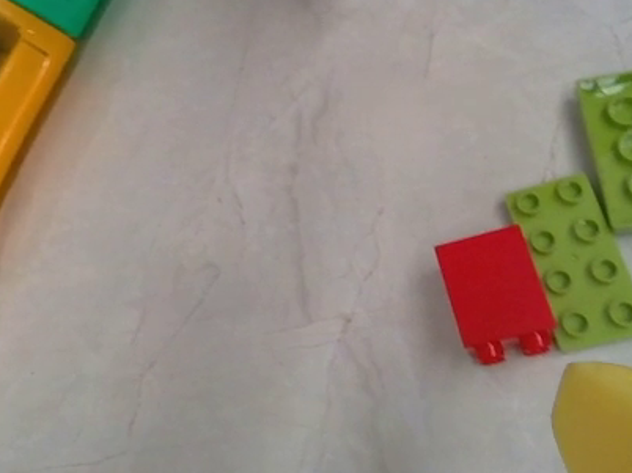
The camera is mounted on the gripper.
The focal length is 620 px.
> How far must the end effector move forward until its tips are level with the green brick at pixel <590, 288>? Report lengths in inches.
4.5
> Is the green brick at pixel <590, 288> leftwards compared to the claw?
No.
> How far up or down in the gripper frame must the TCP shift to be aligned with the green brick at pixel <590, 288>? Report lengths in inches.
2.7 down
